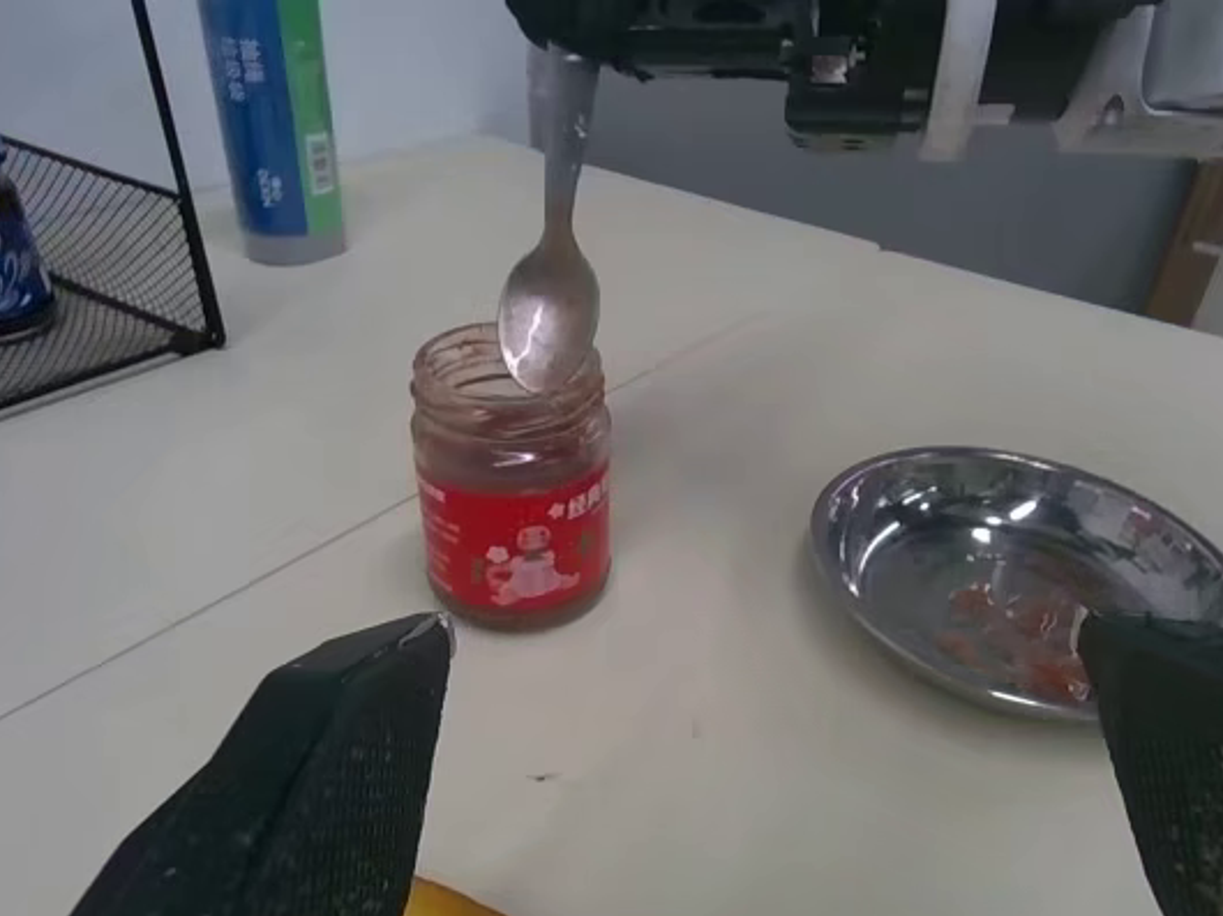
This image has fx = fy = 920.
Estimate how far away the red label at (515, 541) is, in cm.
26.7
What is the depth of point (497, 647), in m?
0.273
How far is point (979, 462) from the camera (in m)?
0.335
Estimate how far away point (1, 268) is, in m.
0.387
